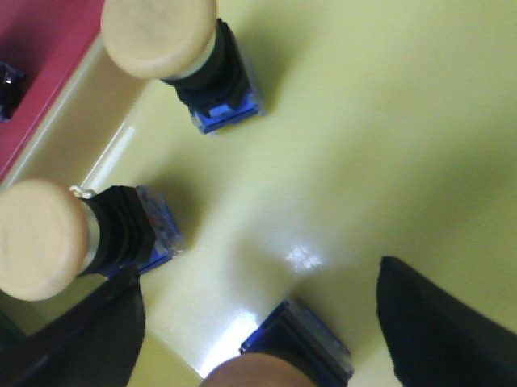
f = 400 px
Input: What vertical offset, in the gripper frame, lies between the yellow button at (258, 373) and the gripper's approach axis?
Output: 4 mm down.
Input: What vertical offset, in the gripper frame, lies between the yellow tray at (371, 121) and the gripper's approach axis?
Output: 34 mm up.
Input: What vertical offset, in the gripper frame, lies between the red tray at (40, 41) and the gripper's approach axis?
Output: 67 mm up.
Input: how far till the fingertips are even with the red tray at (40, 41)
Output: Roughly 143 mm.
Input: Which direction and how far sideways to align the fingertips with the yellow button at (258, 373)?
Output: 2 mm to the left.
Input: How big is the sideways gap from the hand to the yellow tray at (371, 121), and which way?
Output: 49 mm to the right.
